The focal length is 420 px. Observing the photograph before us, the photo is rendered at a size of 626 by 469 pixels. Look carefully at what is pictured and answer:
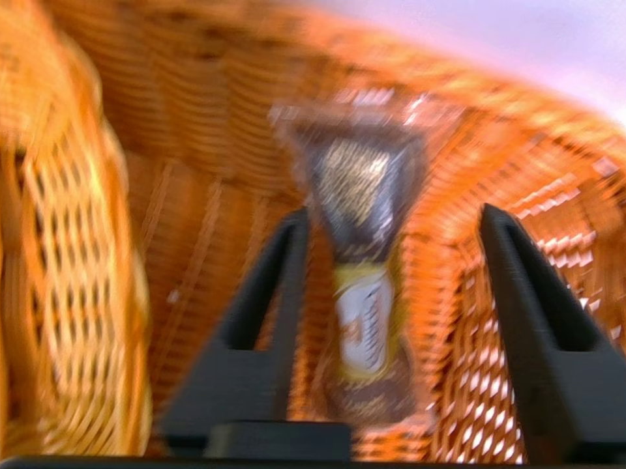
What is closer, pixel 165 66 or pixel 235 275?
pixel 165 66

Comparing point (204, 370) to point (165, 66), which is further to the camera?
point (165, 66)

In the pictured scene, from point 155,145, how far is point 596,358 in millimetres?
165

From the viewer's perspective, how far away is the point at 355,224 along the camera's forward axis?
0.414ft

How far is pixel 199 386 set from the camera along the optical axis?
0.073 m

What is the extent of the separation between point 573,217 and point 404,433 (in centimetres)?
11.7

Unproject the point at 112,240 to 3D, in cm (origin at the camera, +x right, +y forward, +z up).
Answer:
(-4.8, 10.8, -0.2)

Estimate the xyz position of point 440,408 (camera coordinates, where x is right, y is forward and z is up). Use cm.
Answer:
(5.9, 18.8, -8.0)

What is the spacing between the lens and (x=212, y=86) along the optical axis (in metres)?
0.144

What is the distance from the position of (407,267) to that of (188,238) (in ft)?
0.321

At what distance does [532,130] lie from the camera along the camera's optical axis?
0.441ft

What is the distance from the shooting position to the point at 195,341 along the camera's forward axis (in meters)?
0.180

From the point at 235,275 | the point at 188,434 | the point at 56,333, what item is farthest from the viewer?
the point at 235,275

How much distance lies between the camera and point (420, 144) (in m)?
0.132

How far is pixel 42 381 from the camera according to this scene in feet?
0.399

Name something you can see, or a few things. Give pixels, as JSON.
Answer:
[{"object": "clear-wrapped dark snack", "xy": [365, 280]}]

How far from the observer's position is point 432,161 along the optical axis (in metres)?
0.158

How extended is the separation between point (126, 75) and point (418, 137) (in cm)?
9.7
